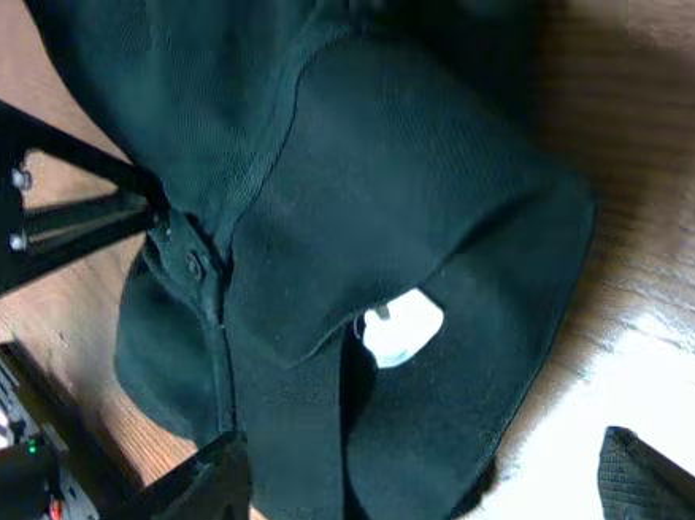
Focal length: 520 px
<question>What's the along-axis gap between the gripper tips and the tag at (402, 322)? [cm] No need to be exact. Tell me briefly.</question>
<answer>Roughly 7 cm.</answer>
